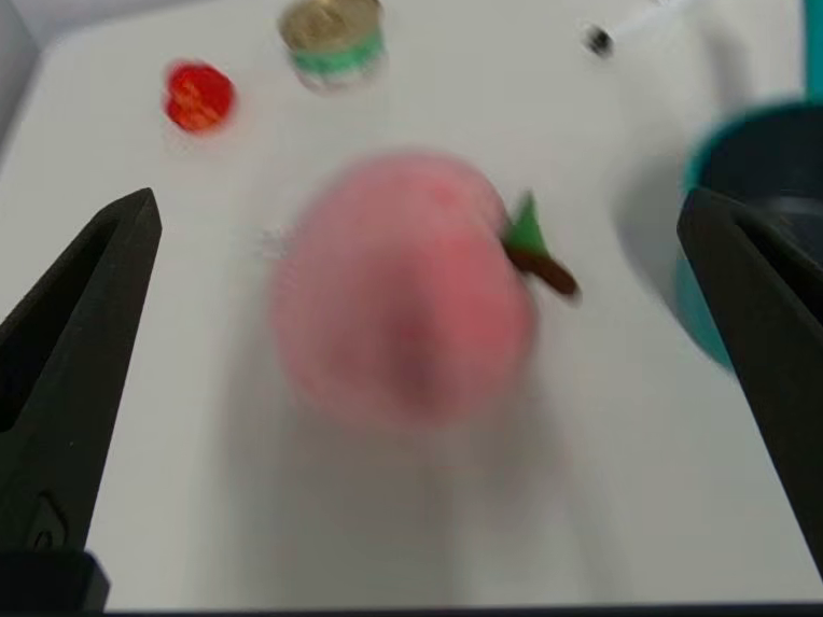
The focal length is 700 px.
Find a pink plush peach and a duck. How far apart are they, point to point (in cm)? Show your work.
Pink plush peach: pixel (404, 282), depth ≈ 23.2 cm
Duck: pixel (199, 95), depth ≈ 42.6 cm
Gap in the image plane ≈ 15.7 cm
Depth gap = 42.6 − 23.2 = 19.4 cm
Distance = √(gap in the image plane² + depth gap²) = √(15.7² + 19.4²) = 25.0 cm
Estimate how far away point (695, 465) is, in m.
0.25
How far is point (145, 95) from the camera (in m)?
0.48
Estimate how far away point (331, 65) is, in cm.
42.9
